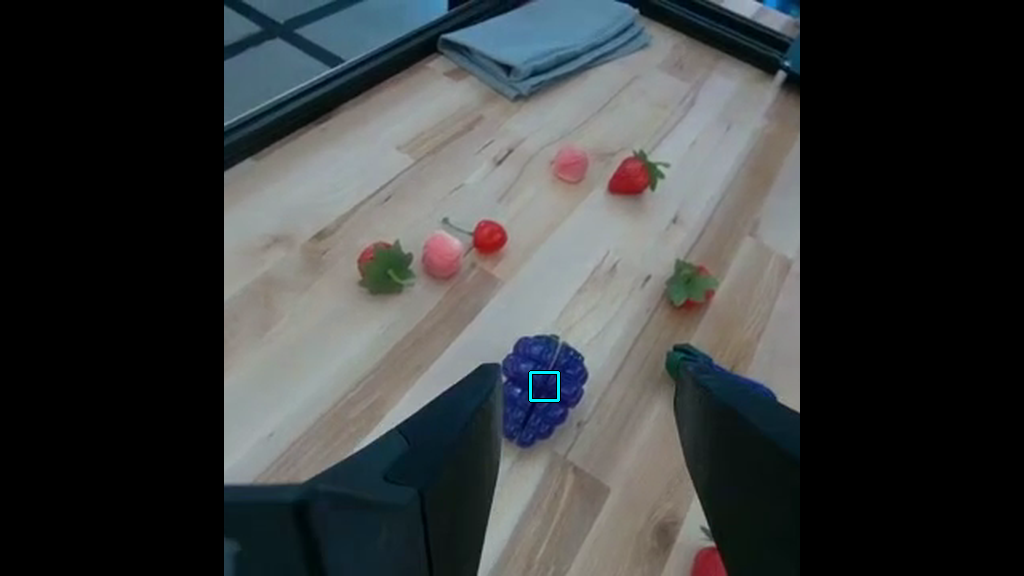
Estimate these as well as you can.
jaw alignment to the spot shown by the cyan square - Left 0.7 cm, down 9.0 cm.
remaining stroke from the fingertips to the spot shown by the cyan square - 15.5 cm.
